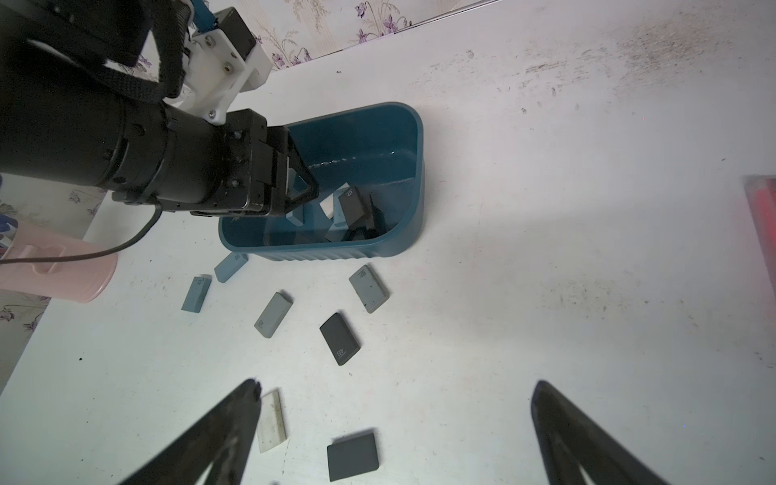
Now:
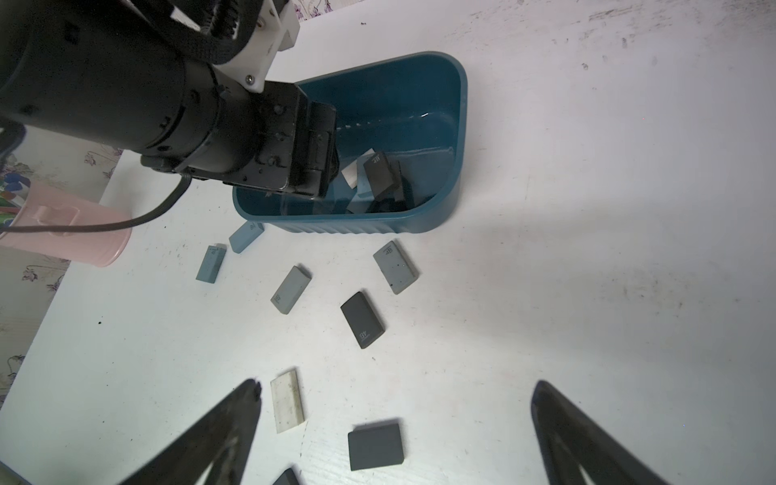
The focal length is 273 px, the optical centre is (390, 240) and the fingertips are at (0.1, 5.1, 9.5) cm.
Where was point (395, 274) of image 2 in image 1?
[368, 295]
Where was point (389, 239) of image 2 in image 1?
[363, 263]
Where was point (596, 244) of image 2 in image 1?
[537, 260]
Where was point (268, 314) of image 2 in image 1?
[251, 339]
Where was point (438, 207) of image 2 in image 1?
[403, 233]
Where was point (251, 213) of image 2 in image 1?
[235, 244]
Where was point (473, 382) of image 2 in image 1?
[438, 389]
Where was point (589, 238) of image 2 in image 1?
[531, 255]
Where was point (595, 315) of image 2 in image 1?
[538, 321]
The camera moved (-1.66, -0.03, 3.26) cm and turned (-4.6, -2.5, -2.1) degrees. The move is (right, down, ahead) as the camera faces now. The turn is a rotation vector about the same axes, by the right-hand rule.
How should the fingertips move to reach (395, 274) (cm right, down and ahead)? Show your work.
Match in image 1: (368, 295)
Lens distortion: small
Corrected for the turn = (368, 295) rotated by (4.6, 2.5, 2.1) degrees = (379, 272)
Shift in x = 379 - 395 = -16 px
Pixels from centre = 379 - 390 = -11 px
Depth = (focal length × move right - pixels from centre × move ahead) / shift = (273 × (-1.66) - (-11) × 3.26) / (-16) = (-453.18 - (-35.86)) / (-16) = -417.32 / (-16) = 26.1 cm
Right of the camera ≈ 0.5 cm
Down from the camera ≈ 3.0 cm
Offset = (right, down, depth) - fingertips = (0.5, 3.0, 26.1) - (0.1, 5.1, 9.5) = (0.4, -2.1, 16.6) cm
Between the fingers? no
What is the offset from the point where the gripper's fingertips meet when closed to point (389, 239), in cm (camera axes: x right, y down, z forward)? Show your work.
Match in image 1: (363, 263)
Lens distortion: small
Corrected for the turn = (363, 263) rotated by (4.6, 2.5, 2.1) degrees = (375, 240)
Shift in x = 375 - 389 = -14 px
Pixels from centre = 375 - 390 = -15 px
Depth = (focal length × move right - pixels from centre × move ahead) / shift = (273 × (-1.66) - (-15) × 3.26) / (-14) = (-453.18 - (-48.9)) / (-14) = -404.28 / (-14) = 28.9 cm
Right of the camera = (x - centre x) × depth / focal length = (389 - 390) × 28.9 / 273 = -0.1 cm
Down from the camera = (y - centre y) × depth / focal length = (239 - 240) × 28.9 / 273 = -0.1 cm
Offset = (right, down, depth) - fingertips = (-0.1, -0.1, 28.9) - (0.1, 5.1, 9.5) = (-0.2, -5.2, 19.4) cm
Between the fingers? no
